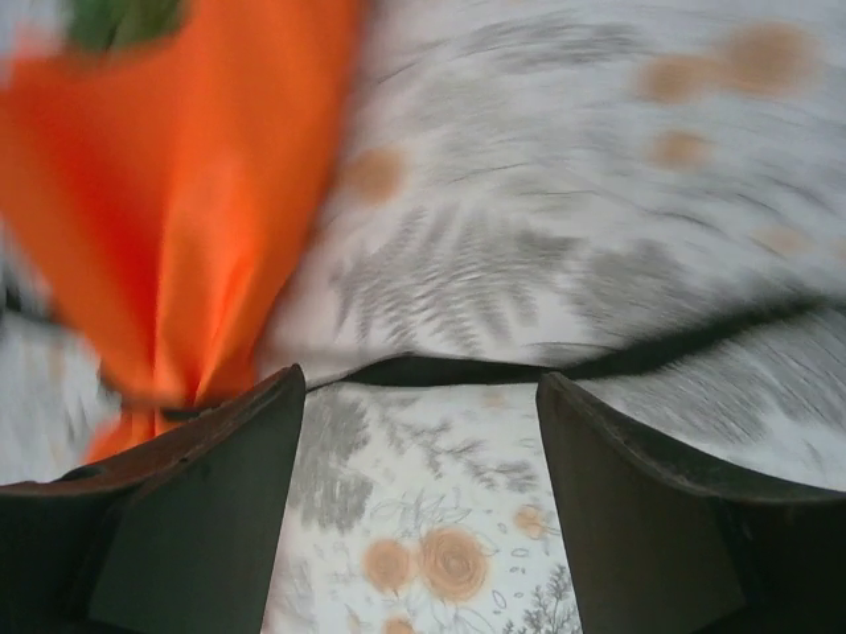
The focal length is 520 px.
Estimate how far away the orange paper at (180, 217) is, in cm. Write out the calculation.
Physical size ≈ 22.1 cm
Edges: (180, 32), (180, 406)
Apparent size = 406 − 32 = 374 px
Distance = focal length × physical size ÷ apparent size = 520 × 22.1 ÷ 374 = 30.7 cm
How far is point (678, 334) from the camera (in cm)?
25.3
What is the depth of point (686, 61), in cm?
26.5
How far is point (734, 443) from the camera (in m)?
0.238
